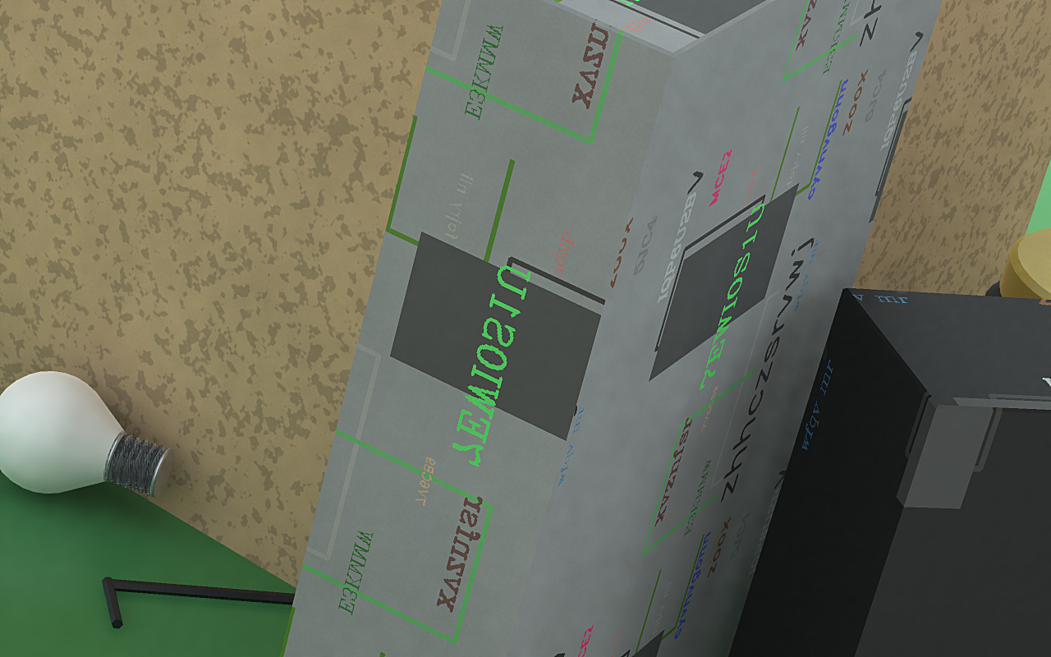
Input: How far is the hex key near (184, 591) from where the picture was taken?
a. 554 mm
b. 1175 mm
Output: b
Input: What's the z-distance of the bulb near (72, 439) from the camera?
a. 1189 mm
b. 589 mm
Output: a
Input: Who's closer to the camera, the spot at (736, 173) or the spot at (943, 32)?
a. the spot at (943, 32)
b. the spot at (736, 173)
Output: b
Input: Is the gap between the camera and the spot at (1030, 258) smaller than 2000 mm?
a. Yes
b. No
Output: a
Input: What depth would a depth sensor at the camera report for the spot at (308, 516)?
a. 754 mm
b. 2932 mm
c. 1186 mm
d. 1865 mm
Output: c
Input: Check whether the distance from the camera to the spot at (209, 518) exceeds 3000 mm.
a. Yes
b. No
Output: b
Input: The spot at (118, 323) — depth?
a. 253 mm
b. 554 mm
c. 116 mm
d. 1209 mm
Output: d
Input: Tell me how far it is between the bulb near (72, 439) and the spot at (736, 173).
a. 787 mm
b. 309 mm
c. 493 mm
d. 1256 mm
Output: b
